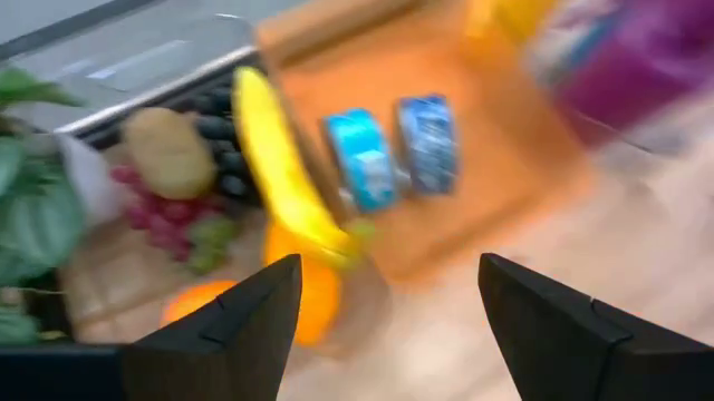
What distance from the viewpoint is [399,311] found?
31.4 centimetres

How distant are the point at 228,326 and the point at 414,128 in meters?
0.224

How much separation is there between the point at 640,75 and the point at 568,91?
0.191 ft

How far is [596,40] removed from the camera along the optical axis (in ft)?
0.847

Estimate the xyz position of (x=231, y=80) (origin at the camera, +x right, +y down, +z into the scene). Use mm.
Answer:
(-125, -120, 349)

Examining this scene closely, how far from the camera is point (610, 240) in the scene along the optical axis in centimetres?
33.0

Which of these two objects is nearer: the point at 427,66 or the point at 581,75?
the point at 581,75

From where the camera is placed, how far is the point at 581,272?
32.3 cm

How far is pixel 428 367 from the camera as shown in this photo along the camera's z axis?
11.96 inches

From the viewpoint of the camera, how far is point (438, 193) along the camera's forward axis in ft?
0.947

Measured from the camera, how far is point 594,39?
0.865ft

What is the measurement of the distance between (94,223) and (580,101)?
404 mm

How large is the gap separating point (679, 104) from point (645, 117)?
0.019 metres

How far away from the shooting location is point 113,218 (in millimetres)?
320

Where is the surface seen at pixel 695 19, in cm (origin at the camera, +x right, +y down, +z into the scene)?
(18.4, -10.1, 19.7)

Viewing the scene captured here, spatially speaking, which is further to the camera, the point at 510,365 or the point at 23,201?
the point at 23,201

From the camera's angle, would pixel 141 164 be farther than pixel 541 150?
No
